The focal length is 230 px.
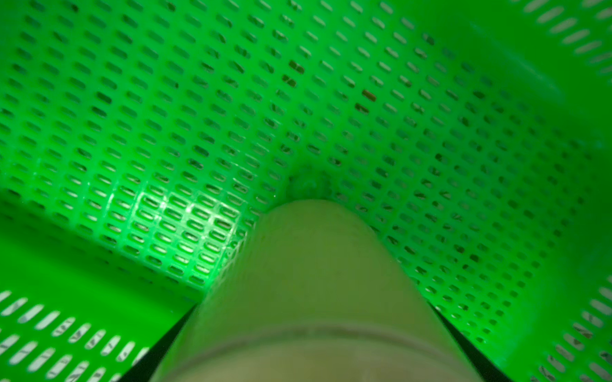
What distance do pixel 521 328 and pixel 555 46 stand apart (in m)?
0.14

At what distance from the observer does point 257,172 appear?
0.381 feet

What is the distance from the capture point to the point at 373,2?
10.0cm

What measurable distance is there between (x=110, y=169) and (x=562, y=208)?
23.7cm

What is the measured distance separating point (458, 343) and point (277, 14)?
129 millimetres

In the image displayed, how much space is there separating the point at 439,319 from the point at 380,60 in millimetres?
100

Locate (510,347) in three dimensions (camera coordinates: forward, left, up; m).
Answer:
(0.137, -0.123, -0.088)

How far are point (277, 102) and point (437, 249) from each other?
0.369 feet

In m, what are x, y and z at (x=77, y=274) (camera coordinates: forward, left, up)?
(0.123, 0.117, -0.040)

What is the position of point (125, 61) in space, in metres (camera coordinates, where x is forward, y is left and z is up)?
(0.104, 0.081, 0.054)

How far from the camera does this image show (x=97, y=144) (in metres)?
0.11

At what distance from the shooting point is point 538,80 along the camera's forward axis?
0.348 feet

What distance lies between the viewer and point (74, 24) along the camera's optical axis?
0.10 meters

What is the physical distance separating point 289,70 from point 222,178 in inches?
2.30

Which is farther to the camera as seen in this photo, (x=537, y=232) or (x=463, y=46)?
(x=537, y=232)

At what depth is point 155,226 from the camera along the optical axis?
4.77 inches

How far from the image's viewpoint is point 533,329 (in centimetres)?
13.2

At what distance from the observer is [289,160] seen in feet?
0.38

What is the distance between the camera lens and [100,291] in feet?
0.41
